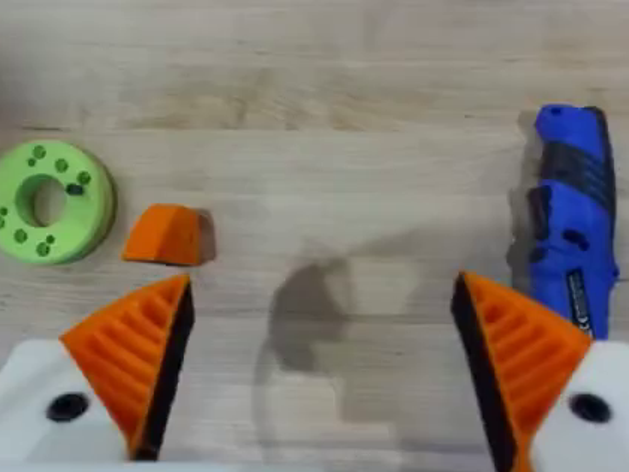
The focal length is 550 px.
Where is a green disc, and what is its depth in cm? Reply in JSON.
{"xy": [42, 162], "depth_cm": 38.4}
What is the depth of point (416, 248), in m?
0.39
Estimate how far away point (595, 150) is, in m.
0.35
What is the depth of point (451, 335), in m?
0.38
